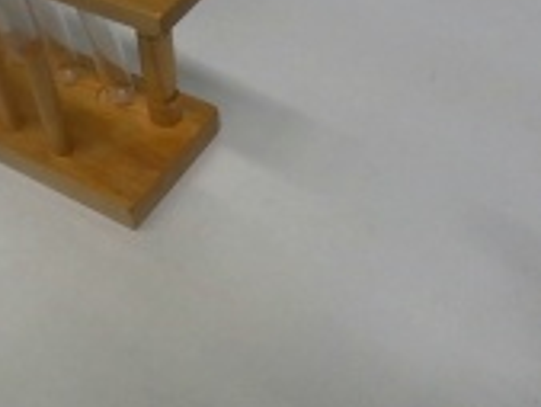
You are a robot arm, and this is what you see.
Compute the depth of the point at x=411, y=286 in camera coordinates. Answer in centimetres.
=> Estimated at 27.2 cm.
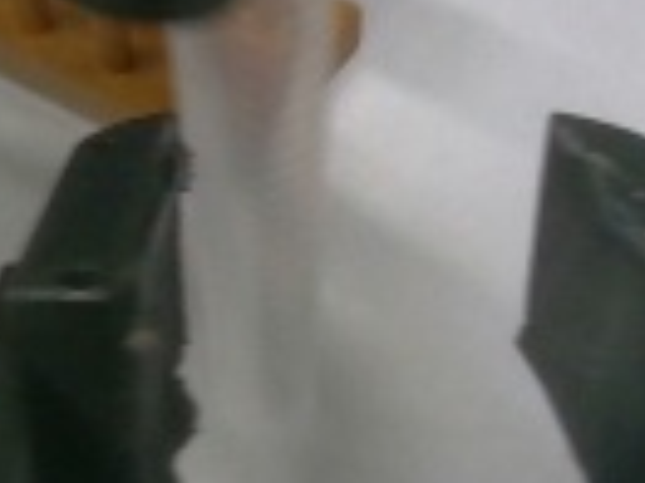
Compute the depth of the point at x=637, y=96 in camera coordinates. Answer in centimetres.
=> Estimated at 30.2 cm.
